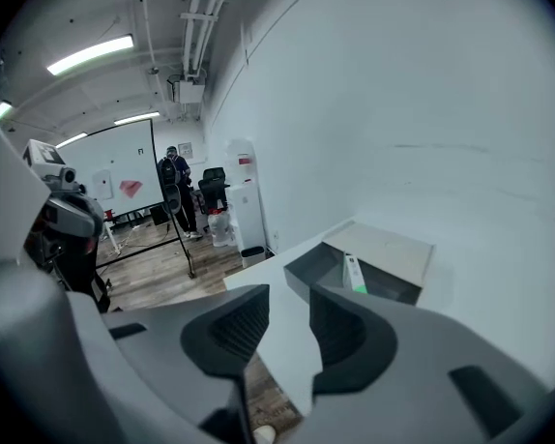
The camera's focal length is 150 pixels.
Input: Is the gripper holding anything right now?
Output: No, there is nothing between its jaws.
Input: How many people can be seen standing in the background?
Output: Just one
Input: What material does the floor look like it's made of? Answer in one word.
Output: Wood
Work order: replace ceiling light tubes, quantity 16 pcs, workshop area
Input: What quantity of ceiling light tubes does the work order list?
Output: 16 pcs
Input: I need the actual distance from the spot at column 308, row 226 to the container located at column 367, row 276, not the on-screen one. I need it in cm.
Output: around 67.0 centimeters
